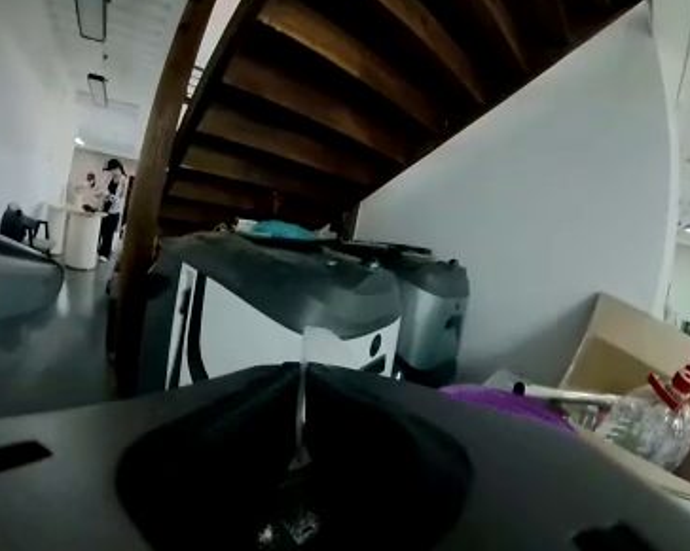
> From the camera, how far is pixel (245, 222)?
approximately 89.3 cm
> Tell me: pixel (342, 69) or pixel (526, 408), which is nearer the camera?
pixel (526, 408)
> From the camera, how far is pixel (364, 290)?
approximately 57.0 cm
